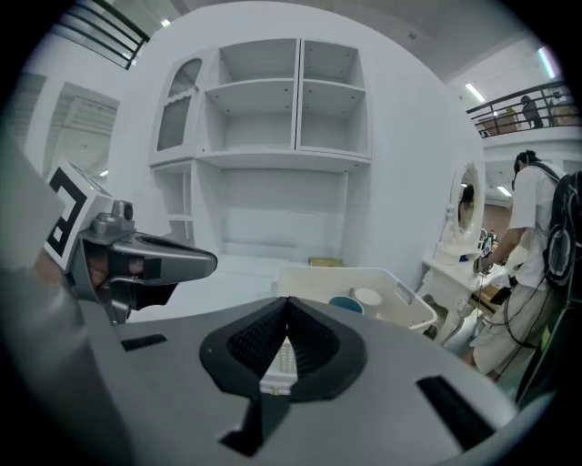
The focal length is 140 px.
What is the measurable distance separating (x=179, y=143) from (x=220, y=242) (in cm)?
54.0

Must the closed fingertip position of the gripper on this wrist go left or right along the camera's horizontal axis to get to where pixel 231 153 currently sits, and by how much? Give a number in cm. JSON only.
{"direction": "left", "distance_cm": 21.4}

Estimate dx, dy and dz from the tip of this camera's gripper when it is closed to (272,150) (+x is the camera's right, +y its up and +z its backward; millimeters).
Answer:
(-61, 334, -336)

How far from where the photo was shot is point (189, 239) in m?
0.78

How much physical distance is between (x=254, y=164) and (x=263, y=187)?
0.14 meters

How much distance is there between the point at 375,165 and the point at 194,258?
0.58 meters

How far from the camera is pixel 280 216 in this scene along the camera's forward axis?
74.6cm

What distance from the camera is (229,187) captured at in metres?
0.72

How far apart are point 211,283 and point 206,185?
437 millimetres

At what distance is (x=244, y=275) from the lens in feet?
1.90

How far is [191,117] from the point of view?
394 millimetres

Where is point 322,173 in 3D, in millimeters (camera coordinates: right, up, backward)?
(162, 302, -687)

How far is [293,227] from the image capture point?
0.76 m

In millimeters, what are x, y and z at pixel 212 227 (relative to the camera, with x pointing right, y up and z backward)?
(-405, 18, -645)

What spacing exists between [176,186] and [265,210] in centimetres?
54.7

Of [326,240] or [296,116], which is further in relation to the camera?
[326,240]

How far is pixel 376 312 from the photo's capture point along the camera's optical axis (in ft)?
1.04

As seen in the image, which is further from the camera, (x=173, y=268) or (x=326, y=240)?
(x=326, y=240)

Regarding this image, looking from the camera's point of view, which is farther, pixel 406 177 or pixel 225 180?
pixel 225 180

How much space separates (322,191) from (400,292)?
0.57m

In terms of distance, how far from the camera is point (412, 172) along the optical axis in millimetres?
530

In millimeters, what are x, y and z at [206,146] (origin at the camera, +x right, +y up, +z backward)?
(-383, 378, -508)

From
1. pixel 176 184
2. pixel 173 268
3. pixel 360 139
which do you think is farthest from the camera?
pixel 176 184

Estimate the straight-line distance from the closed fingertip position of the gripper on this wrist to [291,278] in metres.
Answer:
0.32

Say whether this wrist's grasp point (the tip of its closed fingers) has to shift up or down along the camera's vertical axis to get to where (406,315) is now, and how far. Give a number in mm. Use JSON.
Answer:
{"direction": "down", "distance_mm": 167}

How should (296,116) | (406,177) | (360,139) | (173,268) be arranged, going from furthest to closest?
(406,177) → (360,139) → (296,116) → (173,268)

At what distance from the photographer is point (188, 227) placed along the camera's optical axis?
0.76 meters
